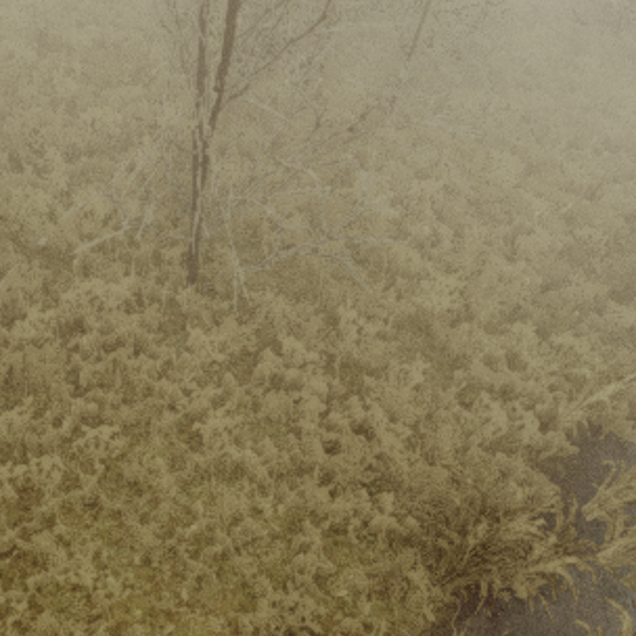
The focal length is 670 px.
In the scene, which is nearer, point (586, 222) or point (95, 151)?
point (95, 151)

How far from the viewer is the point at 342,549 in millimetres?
7259

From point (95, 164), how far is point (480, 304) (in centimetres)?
590

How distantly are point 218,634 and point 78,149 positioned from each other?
687 centimetres

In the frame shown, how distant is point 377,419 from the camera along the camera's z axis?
26.1ft

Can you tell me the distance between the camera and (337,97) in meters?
11.6

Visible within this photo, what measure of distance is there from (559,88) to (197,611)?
12.7 metres

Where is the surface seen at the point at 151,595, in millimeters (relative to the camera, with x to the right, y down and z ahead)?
(-1579, 2545, 6324)

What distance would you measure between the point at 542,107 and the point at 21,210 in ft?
31.4

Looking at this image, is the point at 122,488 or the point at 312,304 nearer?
the point at 122,488

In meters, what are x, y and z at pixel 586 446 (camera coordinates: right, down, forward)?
(3.27, 1.54, 9.00)

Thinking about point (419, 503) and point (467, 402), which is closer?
point (419, 503)

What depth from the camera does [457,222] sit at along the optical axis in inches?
418

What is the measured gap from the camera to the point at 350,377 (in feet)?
28.2

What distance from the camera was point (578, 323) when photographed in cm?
1033

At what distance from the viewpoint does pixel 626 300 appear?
428 inches

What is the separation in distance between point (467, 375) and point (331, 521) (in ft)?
8.81

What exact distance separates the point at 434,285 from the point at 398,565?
153 inches

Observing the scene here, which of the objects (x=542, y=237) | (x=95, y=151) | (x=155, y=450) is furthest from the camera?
(x=542, y=237)

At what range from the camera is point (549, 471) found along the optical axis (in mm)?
8611

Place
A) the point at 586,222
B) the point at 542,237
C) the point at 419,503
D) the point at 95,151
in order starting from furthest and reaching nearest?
the point at 586,222 → the point at 542,237 → the point at 95,151 → the point at 419,503

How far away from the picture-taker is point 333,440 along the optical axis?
7.60 metres

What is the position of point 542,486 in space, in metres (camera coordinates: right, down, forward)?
(2.49, 1.86, 8.19)
